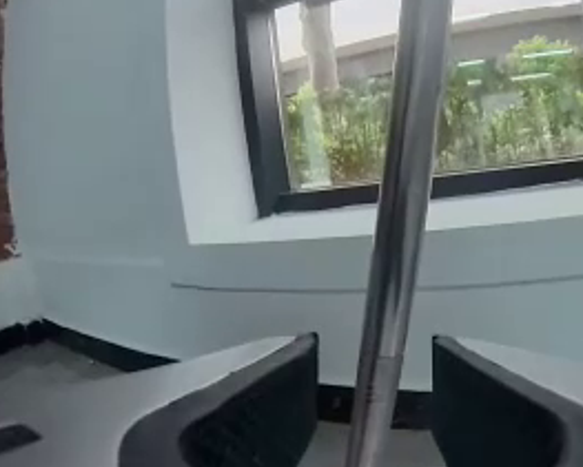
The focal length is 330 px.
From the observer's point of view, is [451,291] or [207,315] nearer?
[451,291]

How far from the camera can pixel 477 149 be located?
0.691 m

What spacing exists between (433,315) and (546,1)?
0.755 m

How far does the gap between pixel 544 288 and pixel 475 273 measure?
103mm

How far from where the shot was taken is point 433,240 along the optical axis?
1.472ft

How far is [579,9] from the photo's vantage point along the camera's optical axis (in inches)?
18.45

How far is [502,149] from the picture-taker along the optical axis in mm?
660

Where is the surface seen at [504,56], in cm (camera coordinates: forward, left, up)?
(60.2, -48.2, 41.0)

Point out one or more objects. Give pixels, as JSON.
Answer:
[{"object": "handle", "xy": [408, 63]}]

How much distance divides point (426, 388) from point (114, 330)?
0.842 meters

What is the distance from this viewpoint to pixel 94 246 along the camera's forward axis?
89.6 cm

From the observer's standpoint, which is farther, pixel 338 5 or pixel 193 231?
pixel 338 5

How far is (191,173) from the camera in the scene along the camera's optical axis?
69.4 cm

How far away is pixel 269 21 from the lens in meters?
0.850

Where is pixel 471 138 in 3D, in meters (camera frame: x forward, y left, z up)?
(0.693, -0.421, 0.222)

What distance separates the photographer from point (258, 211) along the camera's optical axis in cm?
87.6

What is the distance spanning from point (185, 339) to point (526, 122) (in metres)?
0.936

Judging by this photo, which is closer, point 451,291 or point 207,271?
point 451,291
